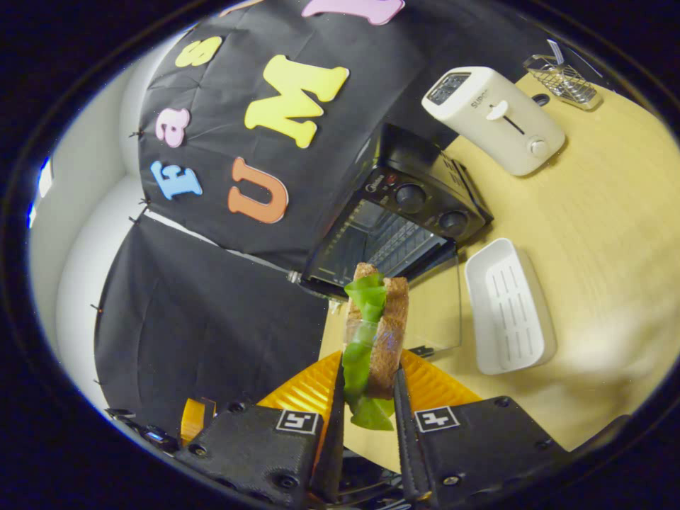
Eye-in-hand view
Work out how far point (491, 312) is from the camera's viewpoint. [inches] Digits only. 8.1
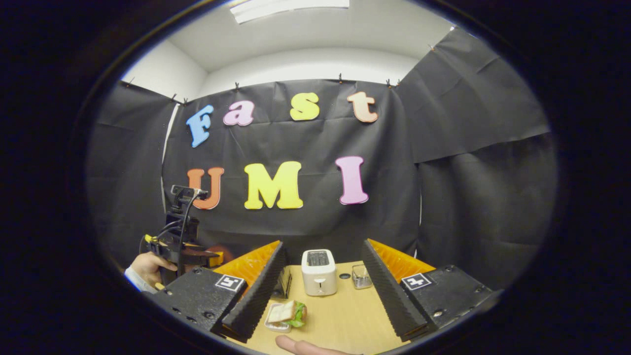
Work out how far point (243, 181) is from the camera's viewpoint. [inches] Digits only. 35.5
